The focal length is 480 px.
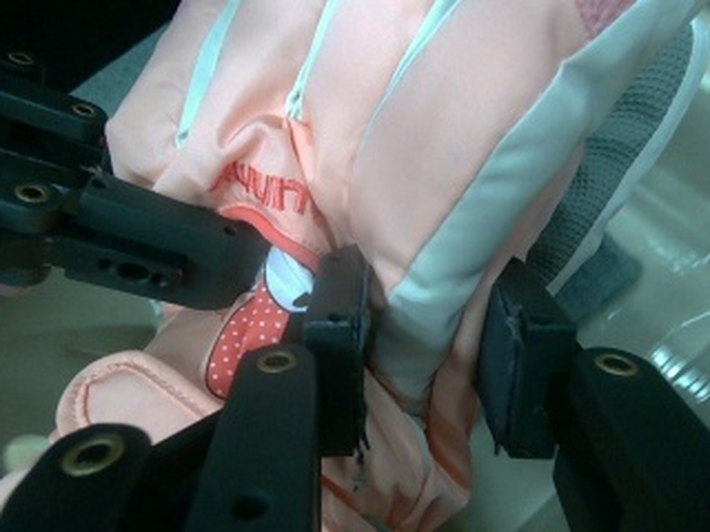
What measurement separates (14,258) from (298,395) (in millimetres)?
65

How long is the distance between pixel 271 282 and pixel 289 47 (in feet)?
0.145

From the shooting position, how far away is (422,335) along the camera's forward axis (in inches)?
3.34

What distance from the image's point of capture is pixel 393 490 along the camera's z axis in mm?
91

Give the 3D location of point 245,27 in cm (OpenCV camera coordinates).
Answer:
(-2.1, -4.5, 9.2)

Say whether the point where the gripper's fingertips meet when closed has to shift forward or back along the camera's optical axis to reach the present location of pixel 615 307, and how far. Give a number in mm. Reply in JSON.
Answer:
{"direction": "forward", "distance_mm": 75}

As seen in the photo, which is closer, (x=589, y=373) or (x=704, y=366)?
(x=589, y=373)

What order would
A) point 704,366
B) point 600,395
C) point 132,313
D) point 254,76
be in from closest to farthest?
1. point 600,395
2. point 254,76
3. point 704,366
4. point 132,313

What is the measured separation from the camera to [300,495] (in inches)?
1.86

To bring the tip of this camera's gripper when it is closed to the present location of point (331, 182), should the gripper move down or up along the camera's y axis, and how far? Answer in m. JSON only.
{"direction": "up", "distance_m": 0.021}

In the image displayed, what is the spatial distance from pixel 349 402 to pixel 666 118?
85 millimetres

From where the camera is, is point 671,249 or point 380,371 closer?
point 380,371

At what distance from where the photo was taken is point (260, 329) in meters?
0.090

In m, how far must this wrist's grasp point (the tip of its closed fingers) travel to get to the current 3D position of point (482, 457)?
0.102

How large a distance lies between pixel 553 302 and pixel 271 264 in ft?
0.166

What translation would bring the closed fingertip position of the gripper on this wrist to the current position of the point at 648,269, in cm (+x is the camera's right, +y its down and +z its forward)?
(10.6, -0.5, 7.7)

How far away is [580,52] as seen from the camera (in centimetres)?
6.3

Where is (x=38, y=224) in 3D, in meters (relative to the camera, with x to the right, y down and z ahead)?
(-0.059, -0.008, 0.091)

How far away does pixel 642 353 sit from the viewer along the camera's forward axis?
179 mm

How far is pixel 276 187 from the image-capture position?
0.292ft

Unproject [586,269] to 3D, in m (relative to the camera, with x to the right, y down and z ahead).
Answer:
(0.094, 0.001, 0.192)

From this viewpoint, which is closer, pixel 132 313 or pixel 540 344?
pixel 540 344

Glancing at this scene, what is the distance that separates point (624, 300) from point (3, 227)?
0.198 meters

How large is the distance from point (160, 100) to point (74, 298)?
0.147m

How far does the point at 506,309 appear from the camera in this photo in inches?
3.12

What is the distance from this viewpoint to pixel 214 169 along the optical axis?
0.296ft

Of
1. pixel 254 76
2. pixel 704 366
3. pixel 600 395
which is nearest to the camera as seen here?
pixel 600 395
